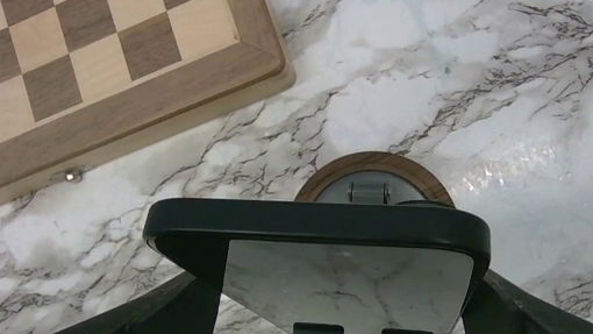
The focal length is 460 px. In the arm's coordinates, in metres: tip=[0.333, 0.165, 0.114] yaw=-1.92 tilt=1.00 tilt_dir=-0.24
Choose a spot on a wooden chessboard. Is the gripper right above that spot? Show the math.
Wooden chessboard: pixel (124, 38)
Where the gripper would land: (337, 273)
Gap right in the picture ≈ -0.133 m
Gap up in the picture ≈ 0.127 m
Picture right, in the arm's axes = (cos(yaw), sin(yaw)) = (cos(-1.92), sin(-1.92)) = (-0.342, -0.940)
Picture up, in the arm's axes = (-sin(yaw), cos(yaw)) = (0.940, -0.342)
Move = gap right × picture right + gap up × picture up = -0.133 × (-0.342, -0.940) + 0.127 × (0.940, -0.342) = (0.165, 0.082) m
New position = tip + move = (0.333, 0.165) + (0.165, 0.082) = (0.498, 0.247) m
Length of the move = √(0.165² + 0.082²) = 0.184 m
Lined up (within 0.02 m)? 0.184 ≥ 0.02, so no
